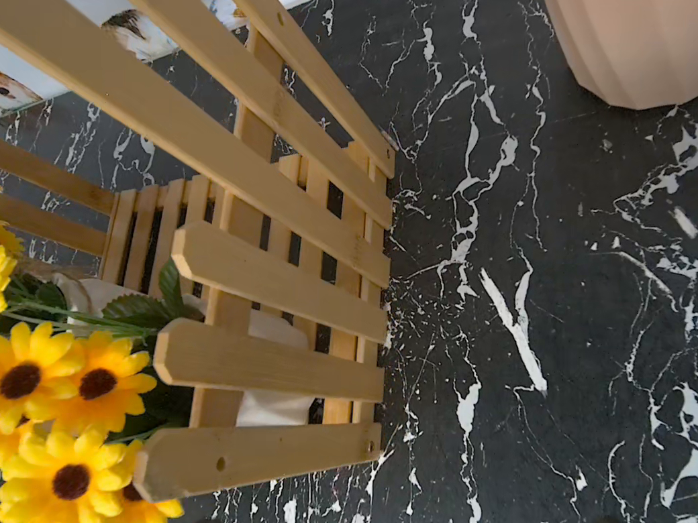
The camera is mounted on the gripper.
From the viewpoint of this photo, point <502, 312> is 10.7 inches away.
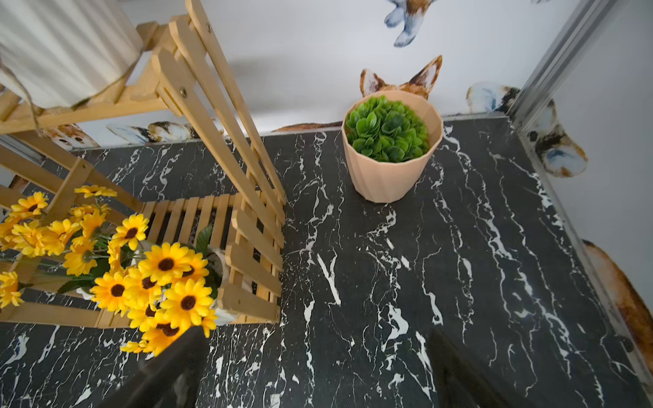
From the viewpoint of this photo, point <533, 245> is 13.3 inches away.
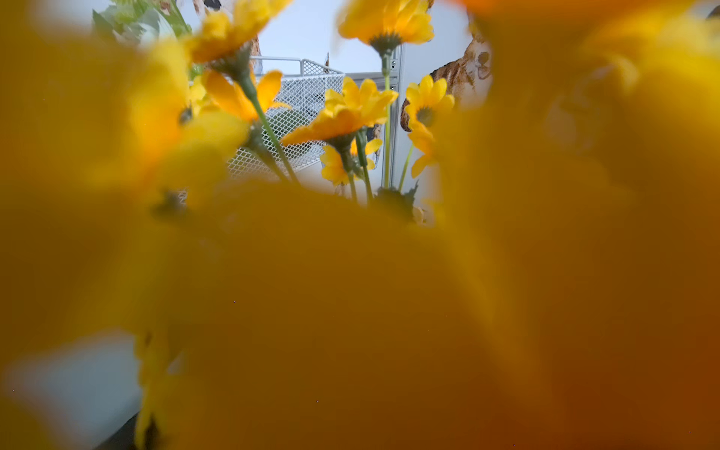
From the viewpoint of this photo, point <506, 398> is 3.4 inches away.
